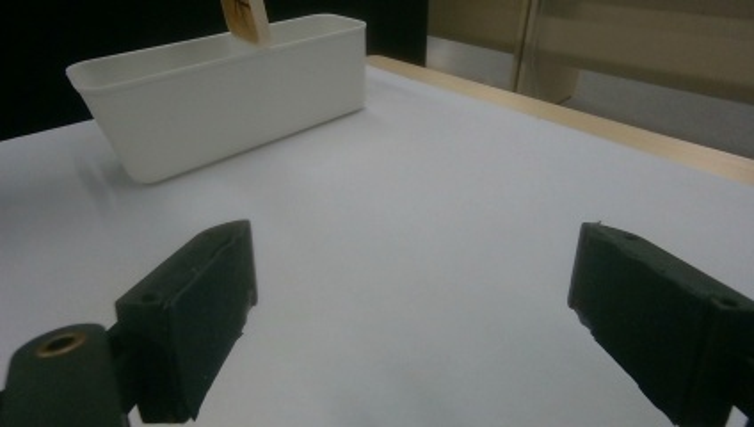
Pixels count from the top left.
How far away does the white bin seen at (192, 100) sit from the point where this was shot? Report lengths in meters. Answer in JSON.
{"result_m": 0.336}
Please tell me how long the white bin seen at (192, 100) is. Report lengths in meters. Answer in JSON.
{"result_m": 0.256}
